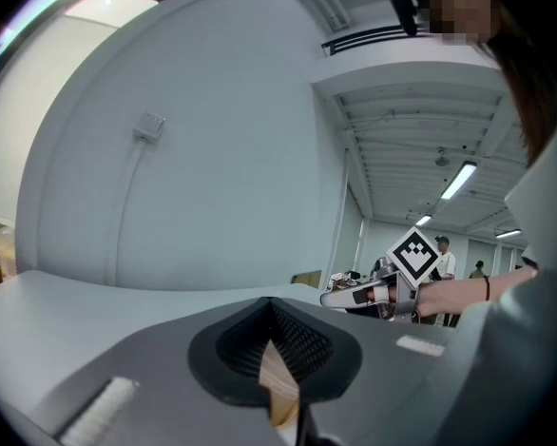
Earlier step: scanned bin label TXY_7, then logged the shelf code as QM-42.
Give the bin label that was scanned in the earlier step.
TXY_7

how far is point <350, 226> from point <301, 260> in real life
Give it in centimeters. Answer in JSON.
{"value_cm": 264}

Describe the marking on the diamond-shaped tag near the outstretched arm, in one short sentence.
It has a black-and-white blocky pattern like a fiducial marker.

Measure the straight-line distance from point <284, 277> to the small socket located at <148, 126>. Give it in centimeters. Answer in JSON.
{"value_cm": 110}

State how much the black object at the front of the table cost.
Can't tell from the photo.

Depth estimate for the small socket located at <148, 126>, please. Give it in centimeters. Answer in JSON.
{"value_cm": 30}

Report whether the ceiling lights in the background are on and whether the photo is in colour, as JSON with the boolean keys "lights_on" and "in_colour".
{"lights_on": true, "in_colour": true}

